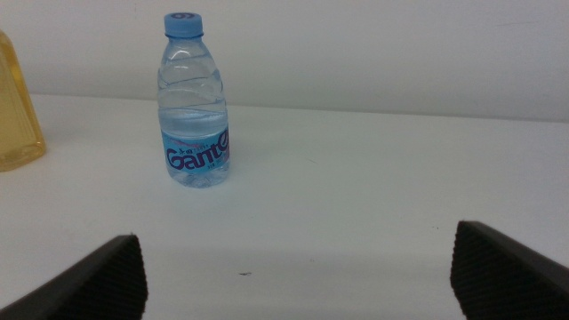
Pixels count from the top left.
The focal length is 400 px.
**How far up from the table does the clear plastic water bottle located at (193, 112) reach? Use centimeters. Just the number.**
16.0

